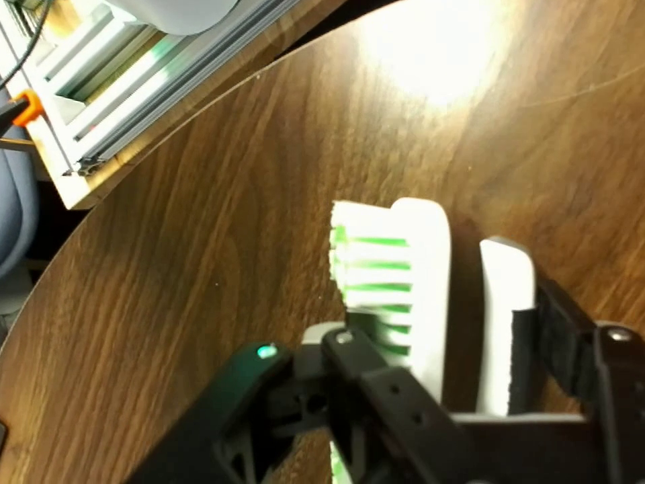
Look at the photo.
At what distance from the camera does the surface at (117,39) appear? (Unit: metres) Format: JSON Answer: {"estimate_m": 0.534}
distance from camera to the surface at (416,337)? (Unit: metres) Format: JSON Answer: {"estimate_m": 0.153}
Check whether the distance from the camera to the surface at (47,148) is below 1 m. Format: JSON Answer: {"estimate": true}
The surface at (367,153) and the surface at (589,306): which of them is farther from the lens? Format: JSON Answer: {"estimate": "surface at (367,153)"}
